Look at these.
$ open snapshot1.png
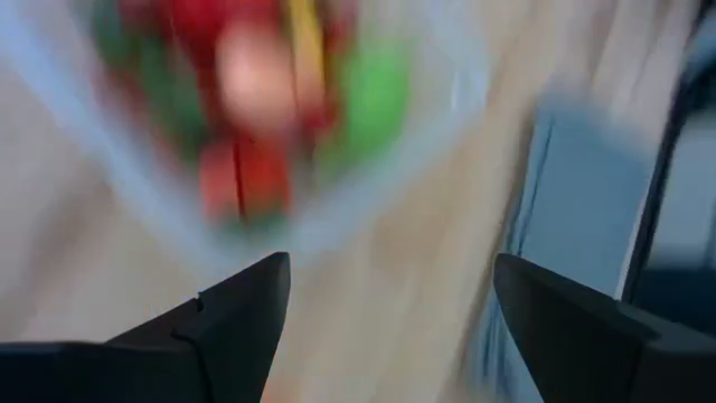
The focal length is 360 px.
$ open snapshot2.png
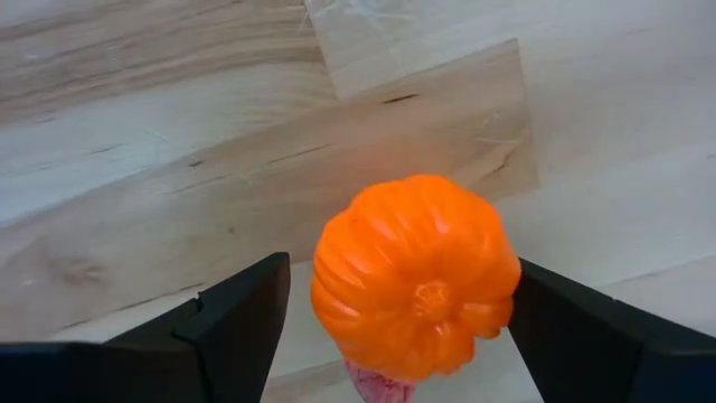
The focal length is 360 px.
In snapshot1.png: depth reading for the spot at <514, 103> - 11.4 inches.
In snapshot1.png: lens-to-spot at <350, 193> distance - 9.1 inches.
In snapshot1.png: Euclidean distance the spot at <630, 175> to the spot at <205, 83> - 13.3 inches.
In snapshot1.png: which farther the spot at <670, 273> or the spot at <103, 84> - The spot at <670, 273>.
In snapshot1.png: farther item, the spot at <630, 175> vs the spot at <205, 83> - The spot at <630, 175>.
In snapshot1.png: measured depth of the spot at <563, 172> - 11.1 inches.
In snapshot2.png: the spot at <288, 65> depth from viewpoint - 3.7 inches.
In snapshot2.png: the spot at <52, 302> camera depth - 4.8 inches.
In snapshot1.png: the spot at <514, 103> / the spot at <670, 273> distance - 8.7 inches.
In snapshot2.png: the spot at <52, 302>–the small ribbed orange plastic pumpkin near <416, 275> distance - 5.0 inches.
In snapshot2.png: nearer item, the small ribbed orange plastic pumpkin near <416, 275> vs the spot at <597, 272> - The small ribbed orange plastic pumpkin near <416, 275>.
